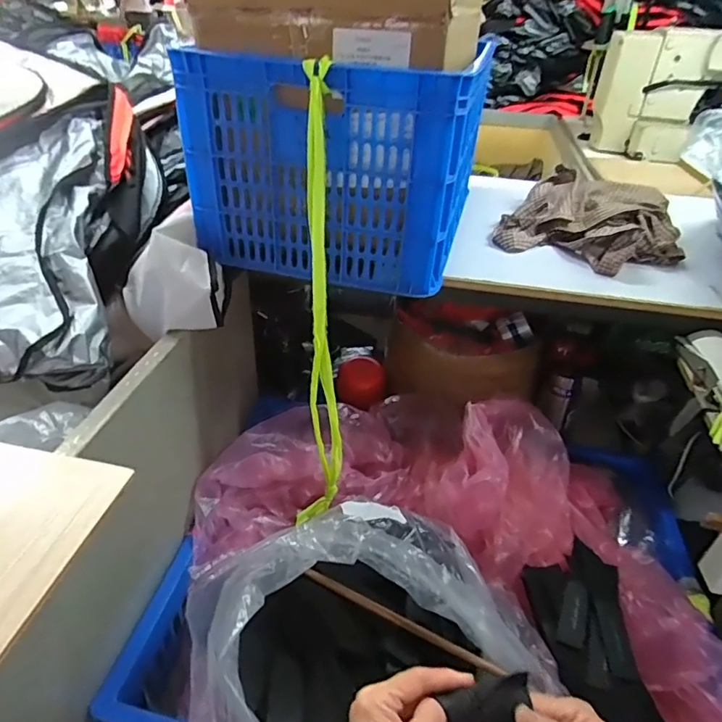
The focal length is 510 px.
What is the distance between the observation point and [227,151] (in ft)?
2.424

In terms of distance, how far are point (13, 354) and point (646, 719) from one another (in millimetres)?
923

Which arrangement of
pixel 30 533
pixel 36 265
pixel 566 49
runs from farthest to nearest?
1. pixel 566 49
2. pixel 36 265
3. pixel 30 533

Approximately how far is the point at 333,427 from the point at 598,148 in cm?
146.9

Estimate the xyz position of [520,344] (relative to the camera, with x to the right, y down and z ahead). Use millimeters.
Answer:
(338, -35, 1076)

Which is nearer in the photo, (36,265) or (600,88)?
(36,265)

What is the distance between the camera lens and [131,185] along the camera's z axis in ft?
2.698

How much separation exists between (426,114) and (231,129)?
28.0 cm

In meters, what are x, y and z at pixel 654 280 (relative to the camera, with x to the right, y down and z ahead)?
(0.527, -0.144, 0.908)

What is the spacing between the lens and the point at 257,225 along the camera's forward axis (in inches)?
31.29

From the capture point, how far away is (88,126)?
0.860 meters

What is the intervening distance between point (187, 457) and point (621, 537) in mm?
765

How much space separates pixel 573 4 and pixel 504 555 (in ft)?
7.159

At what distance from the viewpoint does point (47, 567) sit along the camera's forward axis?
1.420ft

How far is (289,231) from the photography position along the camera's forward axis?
2.590ft

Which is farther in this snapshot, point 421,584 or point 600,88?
point 600,88

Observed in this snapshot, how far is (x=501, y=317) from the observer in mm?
1090

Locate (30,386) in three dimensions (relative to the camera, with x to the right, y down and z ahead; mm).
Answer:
(-473, 37, 725)

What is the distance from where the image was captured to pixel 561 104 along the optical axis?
7.003ft

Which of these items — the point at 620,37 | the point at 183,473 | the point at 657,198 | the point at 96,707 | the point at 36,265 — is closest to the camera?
the point at 96,707

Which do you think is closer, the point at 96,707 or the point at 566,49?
the point at 96,707

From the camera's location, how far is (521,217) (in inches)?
39.61

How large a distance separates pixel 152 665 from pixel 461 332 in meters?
0.838
